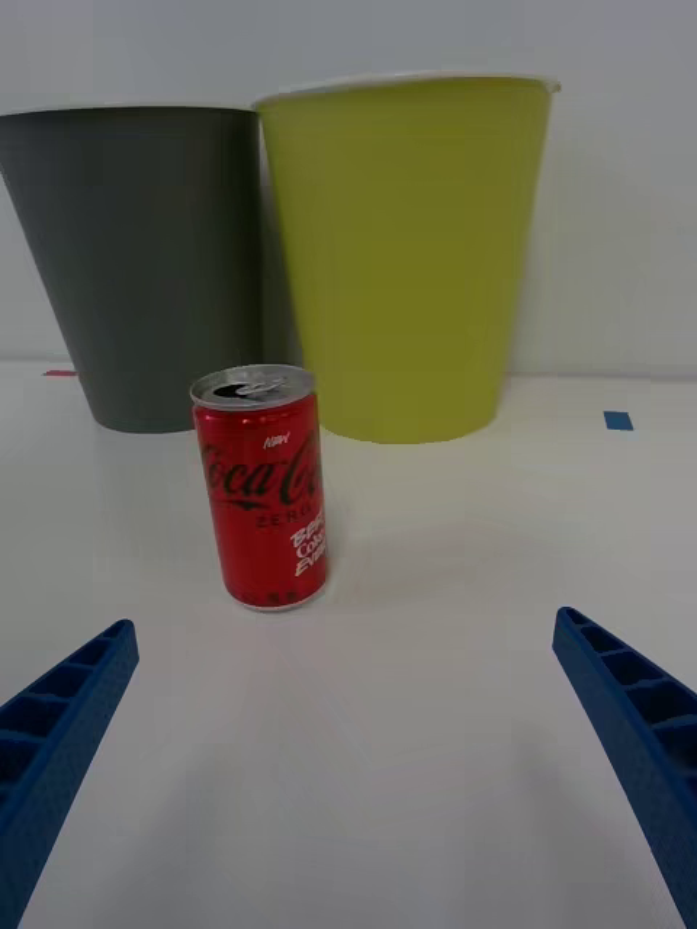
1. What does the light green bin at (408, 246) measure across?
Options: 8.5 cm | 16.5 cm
16.5 cm
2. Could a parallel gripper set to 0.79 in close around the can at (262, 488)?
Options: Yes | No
No
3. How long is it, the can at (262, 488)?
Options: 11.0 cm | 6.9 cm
11.0 cm
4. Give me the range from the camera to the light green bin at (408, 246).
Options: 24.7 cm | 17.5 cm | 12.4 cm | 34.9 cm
34.9 cm
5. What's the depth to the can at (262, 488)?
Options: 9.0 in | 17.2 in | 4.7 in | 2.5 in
9.0 in
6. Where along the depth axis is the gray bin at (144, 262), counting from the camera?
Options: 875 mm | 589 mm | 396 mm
396 mm
